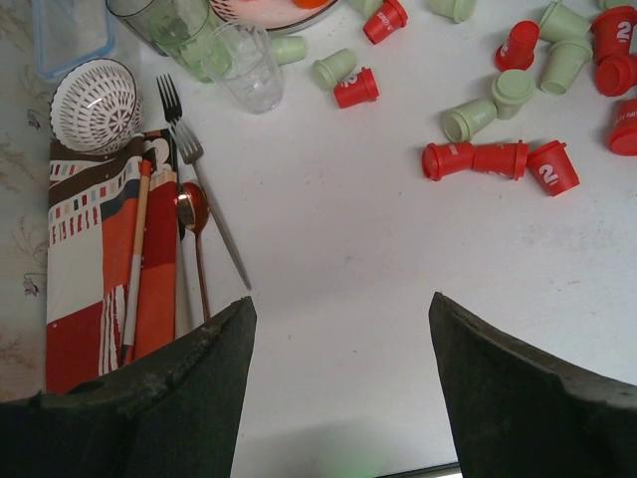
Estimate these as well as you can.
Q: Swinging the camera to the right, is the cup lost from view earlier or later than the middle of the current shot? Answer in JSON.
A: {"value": "later"}
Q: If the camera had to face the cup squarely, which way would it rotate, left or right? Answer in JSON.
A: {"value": "right"}
